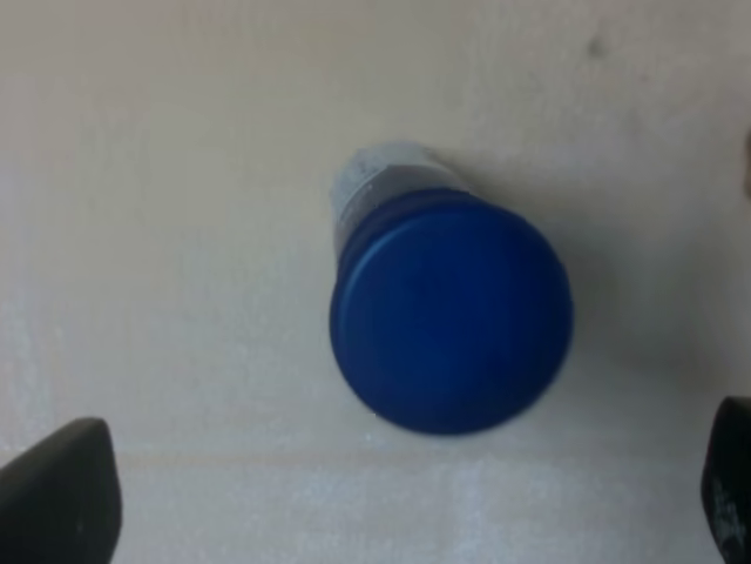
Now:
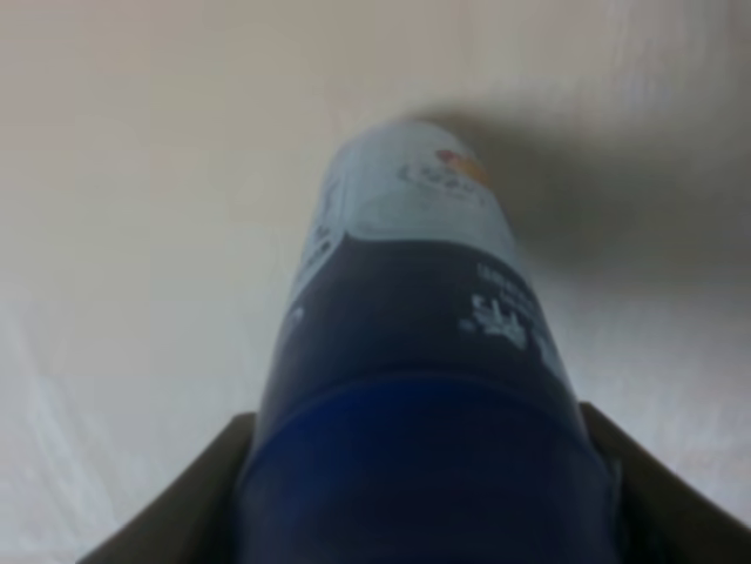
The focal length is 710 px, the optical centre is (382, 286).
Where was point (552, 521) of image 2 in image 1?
on the gripper
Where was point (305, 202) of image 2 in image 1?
[310, 150]
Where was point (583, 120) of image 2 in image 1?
[546, 132]
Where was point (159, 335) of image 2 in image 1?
[148, 243]
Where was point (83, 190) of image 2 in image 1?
[117, 96]
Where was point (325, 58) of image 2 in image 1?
[356, 32]
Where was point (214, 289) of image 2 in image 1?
[210, 210]
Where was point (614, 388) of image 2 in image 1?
hidden
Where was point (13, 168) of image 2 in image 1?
[57, 61]
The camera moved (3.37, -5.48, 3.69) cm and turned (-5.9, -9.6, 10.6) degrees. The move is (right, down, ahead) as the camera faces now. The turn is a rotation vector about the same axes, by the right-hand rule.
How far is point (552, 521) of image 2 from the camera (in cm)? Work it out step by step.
In image 1: it moves with the camera, so can't triangulate
Depth by eye ≈ 7.1 cm
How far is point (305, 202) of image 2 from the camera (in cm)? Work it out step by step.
In image 1: (310, 150)
Lens distortion: small
Corrected for the turn = (310, 150) rotated by (5.9, 9.6, -10.6) degrees = (397, 79)
Disparity in y = 79 − 202 = -123 px
Pixels from centre = 79 − 286 = -207 px
Depth = (focal length × move down − pixels from centre × move ahead) / disparity = (710 × (-5.48) − (-207) × 3.69) / (-123) = (-3890.8 − (-763.83)) / (-123) = -3126.97 / (-123) = 25.4 cm
